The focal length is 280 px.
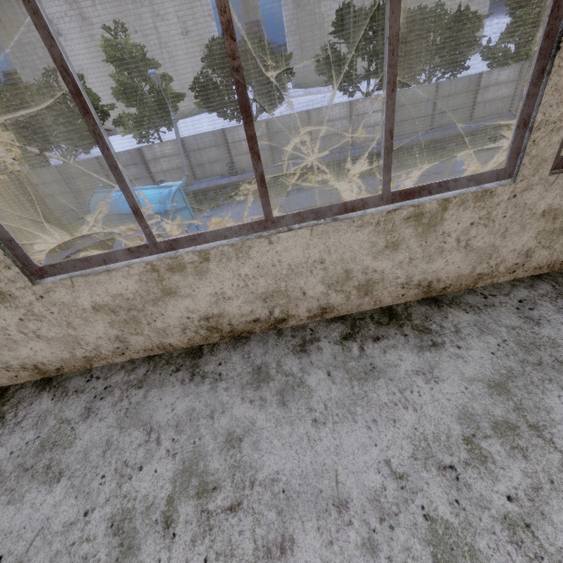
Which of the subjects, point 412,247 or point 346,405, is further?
point 412,247

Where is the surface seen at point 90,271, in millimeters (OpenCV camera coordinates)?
(-1197, -63, 1761)

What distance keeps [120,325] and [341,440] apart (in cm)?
164

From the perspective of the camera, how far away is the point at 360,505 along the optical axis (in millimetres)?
1258

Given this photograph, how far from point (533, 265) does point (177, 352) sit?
2.78 m

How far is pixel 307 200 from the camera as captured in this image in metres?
16.3

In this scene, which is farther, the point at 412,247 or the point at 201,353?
the point at 201,353

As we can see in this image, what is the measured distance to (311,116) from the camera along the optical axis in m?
19.0

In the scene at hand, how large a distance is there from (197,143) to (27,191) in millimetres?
10013

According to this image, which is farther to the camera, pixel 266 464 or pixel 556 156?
pixel 556 156

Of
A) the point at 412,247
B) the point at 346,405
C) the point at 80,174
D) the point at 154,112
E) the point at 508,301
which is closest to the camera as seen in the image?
the point at 346,405

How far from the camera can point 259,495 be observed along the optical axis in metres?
1.35

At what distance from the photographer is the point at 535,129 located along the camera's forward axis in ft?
5.02

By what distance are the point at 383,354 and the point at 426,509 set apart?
2.66ft

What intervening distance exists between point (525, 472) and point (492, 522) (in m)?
0.28

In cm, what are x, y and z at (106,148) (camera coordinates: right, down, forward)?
(-86, -65, 138)

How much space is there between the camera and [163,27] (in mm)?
64875

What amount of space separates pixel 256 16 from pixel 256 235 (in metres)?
80.3

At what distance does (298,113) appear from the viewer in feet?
61.9

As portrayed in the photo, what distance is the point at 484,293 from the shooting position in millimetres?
2113

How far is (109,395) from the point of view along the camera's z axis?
197 cm

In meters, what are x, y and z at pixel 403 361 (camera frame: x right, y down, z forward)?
(0.77, 0.51, 1.78)

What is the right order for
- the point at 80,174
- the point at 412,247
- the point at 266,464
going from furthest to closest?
the point at 80,174
the point at 412,247
the point at 266,464
